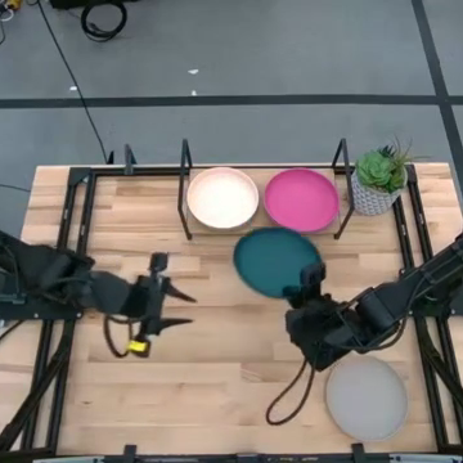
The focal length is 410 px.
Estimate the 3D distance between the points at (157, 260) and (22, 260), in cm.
21.1
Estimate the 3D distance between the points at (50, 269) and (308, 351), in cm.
43.6
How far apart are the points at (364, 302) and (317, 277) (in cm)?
11.7
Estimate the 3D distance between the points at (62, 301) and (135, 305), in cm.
10.9
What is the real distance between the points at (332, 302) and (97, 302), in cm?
41.5
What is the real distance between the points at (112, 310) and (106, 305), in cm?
8.8
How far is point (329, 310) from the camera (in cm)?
74.4
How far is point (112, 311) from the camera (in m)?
0.68
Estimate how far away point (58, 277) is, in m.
0.64
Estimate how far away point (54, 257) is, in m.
0.65
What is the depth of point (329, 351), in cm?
65.1
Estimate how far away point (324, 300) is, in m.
0.77
